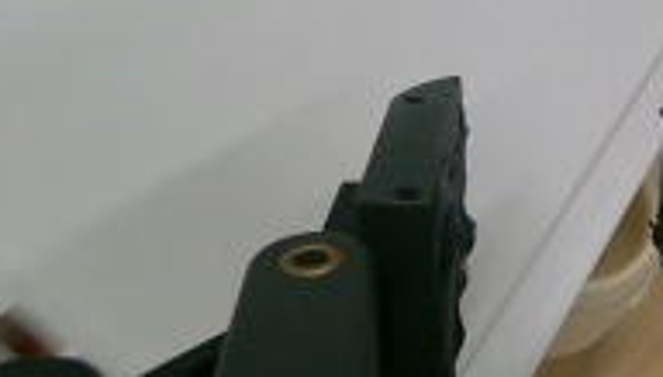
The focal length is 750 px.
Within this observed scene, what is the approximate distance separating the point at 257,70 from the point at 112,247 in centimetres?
5.2

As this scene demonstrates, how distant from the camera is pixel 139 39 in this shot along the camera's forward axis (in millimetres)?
183

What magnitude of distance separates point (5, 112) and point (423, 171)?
0.392 ft

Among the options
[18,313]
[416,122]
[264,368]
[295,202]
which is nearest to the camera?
[264,368]

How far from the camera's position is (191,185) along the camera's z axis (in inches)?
6.55

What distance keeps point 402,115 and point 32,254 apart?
0.08 metres

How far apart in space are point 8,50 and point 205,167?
5.3 cm

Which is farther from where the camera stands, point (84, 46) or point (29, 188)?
point (84, 46)

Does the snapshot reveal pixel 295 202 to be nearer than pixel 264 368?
No

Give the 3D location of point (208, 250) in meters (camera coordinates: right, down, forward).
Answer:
(-0.023, 0.012, 0.156)

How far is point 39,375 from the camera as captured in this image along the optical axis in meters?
0.07

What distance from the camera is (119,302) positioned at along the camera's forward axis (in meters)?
0.15

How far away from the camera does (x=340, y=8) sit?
187mm

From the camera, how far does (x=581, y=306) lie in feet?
0.80

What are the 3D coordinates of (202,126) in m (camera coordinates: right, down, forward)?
(-0.027, -0.014, 0.174)

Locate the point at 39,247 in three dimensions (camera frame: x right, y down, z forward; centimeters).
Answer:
(-5.2, 1.0, 15.1)

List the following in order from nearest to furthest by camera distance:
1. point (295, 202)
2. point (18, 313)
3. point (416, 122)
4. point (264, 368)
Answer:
point (264, 368)
point (416, 122)
point (18, 313)
point (295, 202)

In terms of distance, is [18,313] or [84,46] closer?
[18,313]

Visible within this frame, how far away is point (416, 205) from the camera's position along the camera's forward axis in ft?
0.26

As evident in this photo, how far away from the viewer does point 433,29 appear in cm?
18.5

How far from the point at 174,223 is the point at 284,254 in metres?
0.09

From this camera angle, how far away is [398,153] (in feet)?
0.29
